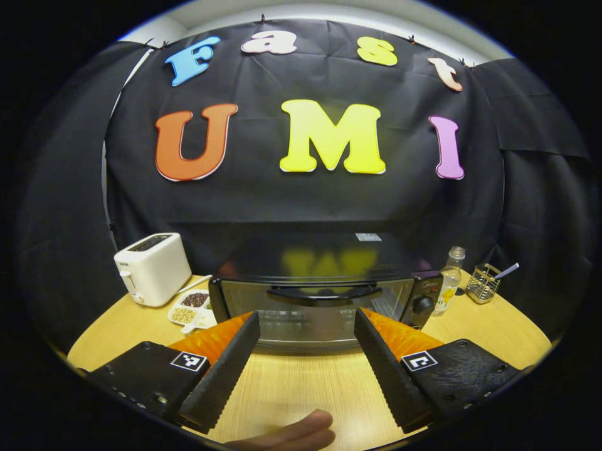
How distant is the surface at [241, 94] from the curved handle at [325, 292]? Use a full sentence.

The segment joining the curved handle at [325, 292] and the surface at [241, 94] has a length of 0.687 m.

Taking depth into account, what's the distance between the control knob at [425, 305] and the surface at [189, 95]? Use a full sentence.

Taking depth into account, the control knob at [425, 305] and the surface at [189, 95] are 0.906 m apart.

Say which is nearer to the lens: the curved handle at [325, 292] or the white toaster at [152, 268]. Use a full sentence.

Checking the curved handle at [325, 292] against the white toaster at [152, 268], the one with less depth is the curved handle.

Measure how far the white toaster at [152, 268] and the surface at [179, 114] are from each other. Use a full sentence.

The white toaster at [152, 268] and the surface at [179, 114] are 0.559 m apart.

Depth to the surface at [417, 352], please. Use a full sentence.

The surface at [417, 352] is at a depth of 0.063 m.

